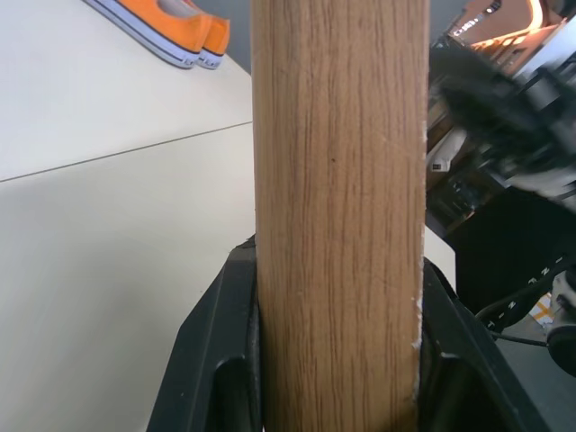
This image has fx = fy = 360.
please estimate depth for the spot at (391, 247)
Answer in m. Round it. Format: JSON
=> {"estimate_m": 0.06}
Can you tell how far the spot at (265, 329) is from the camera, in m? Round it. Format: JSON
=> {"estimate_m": 0.07}
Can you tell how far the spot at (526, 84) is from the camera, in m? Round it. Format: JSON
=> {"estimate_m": 0.17}
